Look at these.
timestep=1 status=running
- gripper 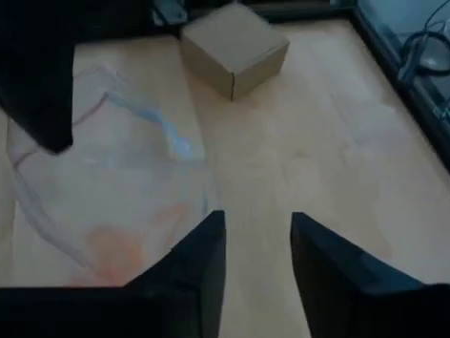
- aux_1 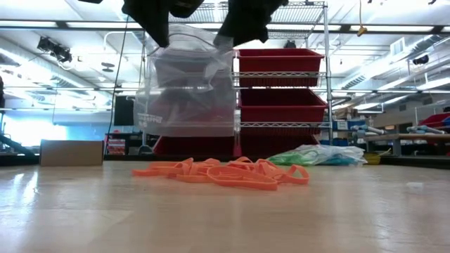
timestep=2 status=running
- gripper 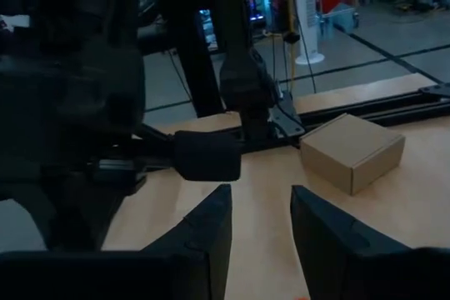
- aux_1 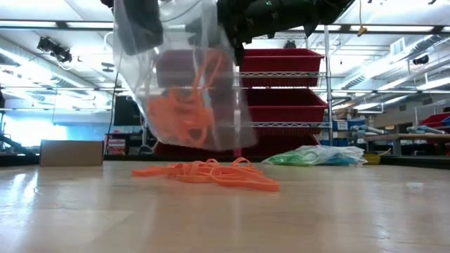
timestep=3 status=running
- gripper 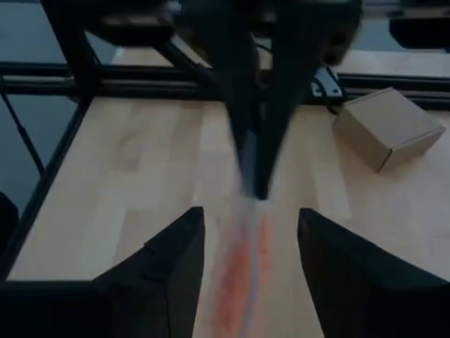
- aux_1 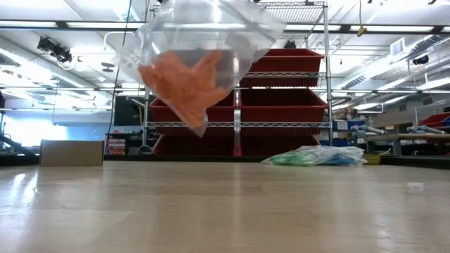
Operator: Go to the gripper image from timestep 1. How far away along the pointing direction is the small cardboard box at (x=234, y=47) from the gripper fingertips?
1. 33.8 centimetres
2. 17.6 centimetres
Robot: 1
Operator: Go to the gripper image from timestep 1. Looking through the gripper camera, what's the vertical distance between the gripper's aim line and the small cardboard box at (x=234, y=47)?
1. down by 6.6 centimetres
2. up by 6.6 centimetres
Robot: 2
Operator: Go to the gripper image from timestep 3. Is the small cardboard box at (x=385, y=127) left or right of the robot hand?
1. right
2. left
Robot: 1
